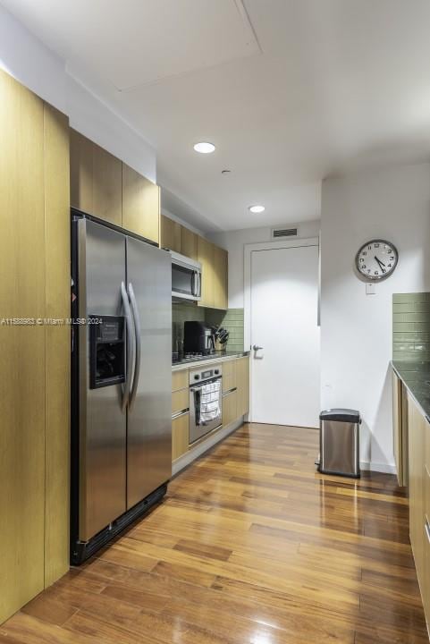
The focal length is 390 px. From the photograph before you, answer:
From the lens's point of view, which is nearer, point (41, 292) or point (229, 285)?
point (41, 292)

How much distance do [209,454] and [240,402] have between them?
995 millimetres

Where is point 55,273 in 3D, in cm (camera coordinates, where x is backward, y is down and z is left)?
(-179, -22, 73)

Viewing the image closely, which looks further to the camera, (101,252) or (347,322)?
(347,322)

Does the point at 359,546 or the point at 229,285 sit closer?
the point at 359,546

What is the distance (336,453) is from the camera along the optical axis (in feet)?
10.6

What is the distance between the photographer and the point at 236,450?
3875mm

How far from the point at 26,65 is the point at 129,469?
210 cm

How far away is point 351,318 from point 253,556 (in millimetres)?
2133

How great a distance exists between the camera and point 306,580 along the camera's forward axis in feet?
5.96

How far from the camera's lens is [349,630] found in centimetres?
152

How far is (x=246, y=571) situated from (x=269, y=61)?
2.52 meters

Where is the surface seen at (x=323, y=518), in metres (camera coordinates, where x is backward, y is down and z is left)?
(-2.44, 1.22, -0.67)

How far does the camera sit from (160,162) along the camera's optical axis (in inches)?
125

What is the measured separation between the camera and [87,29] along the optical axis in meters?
1.77

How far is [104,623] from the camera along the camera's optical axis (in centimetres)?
154

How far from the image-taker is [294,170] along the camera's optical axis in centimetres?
333

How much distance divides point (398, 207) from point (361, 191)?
1.09ft

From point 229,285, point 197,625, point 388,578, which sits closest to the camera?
point 197,625

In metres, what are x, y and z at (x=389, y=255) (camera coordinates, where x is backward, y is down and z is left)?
(-3.31, -0.56, -1.47)

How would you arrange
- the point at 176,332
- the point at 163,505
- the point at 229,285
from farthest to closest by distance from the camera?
the point at 229,285
the point at 176,332
the point at 163,505

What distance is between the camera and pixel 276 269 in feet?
16.3

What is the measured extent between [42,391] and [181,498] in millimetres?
1463
